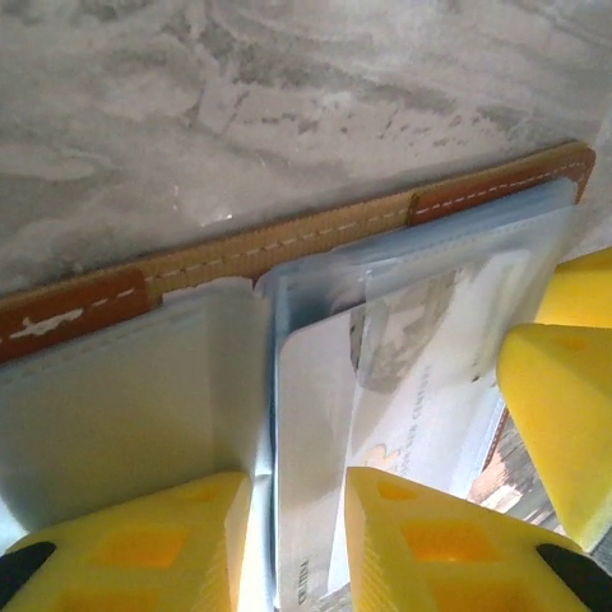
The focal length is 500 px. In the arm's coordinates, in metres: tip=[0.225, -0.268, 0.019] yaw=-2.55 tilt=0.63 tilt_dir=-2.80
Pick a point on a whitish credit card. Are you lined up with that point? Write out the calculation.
Whitish credit card: at (311, 408)
Where the gripper would land if lowered vertically: (292, 493)
Gap right in the picture: about 0.005 m
Gap up in the picture: about 0.020 m
Picture right, in the arm's axes = (cos(yaw), sin(yaw)) = (cos(-2.55), sin(-2.55)) = (-0.830, -0.558)
Picture up, in the arm's axes = (-sin(yaw), cos(yaw)) = (0.558, -0.830)
Move = gap right * picture right + gap up * picture up = 0.005 * (-0.830, -0.558) + 0.020 * (0.558, -0.830) = (0.007, -0.019) m
New position = tip + move = (0.225, -0.268) + (0.007, -0.019) = (0.232, -0.287) m
Distance to move = sqrt(0.007^2 + (-0.019)^2) = 0.02025 m
Lined up (within 0.02 m)? 0.02025 >= 0.02, so no
